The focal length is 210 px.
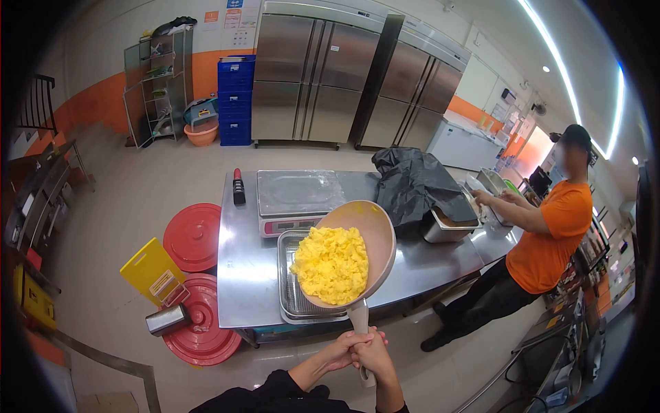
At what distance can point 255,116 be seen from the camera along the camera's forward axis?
6.994 ft

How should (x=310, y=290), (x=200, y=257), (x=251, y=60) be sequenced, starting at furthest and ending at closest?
(x=251, y=60)
(x=200, y=257)
(x=310, y=290)

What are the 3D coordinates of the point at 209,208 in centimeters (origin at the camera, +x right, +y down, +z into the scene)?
(-84.0, -4.0, 130.6)

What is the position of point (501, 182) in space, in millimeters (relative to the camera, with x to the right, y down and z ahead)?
(1536, -278, 1434)

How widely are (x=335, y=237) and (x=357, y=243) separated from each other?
0.323 ft

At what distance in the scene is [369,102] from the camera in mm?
2251

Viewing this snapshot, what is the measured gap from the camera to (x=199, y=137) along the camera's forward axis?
222.2cm

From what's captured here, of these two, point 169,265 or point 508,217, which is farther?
point 508,217

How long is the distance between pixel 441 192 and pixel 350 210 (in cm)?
60.2

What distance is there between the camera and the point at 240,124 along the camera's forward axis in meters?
2.237

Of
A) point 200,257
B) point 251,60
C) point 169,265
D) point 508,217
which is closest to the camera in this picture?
point 169,265

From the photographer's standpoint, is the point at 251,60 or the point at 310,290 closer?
the point at 310,290

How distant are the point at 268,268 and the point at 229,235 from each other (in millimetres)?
196

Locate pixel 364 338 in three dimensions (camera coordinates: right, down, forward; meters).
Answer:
(0.064, 0.232, 0.345)

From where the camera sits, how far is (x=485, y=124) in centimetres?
364.2

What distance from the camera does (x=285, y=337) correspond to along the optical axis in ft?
3.720

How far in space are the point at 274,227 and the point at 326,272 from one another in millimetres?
239

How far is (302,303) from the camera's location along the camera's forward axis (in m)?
0.625

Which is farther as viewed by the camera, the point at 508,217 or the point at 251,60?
the point at 251,60

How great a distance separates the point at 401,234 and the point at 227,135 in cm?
237.4

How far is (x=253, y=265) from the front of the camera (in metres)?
0.650

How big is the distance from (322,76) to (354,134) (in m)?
0.900

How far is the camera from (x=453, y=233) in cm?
87.3
